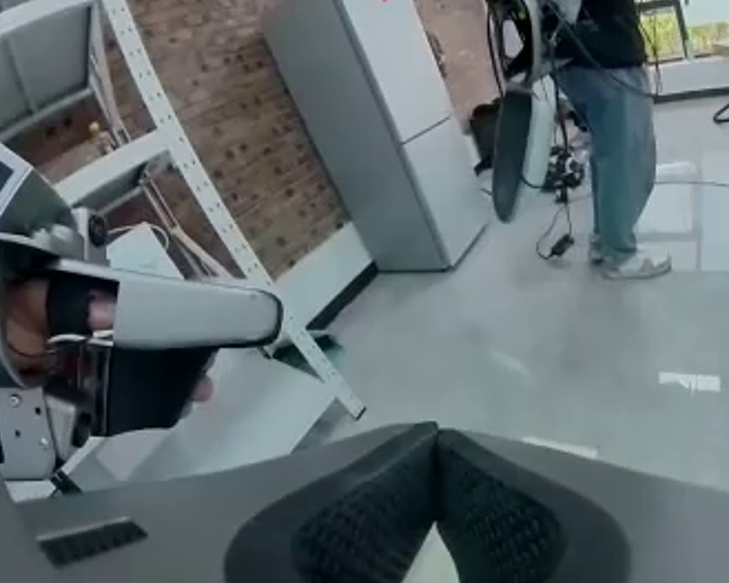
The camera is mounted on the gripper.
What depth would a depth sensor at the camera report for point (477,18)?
9.0 ft
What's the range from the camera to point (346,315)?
5.9 ft
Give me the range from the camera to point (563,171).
5.6 ft
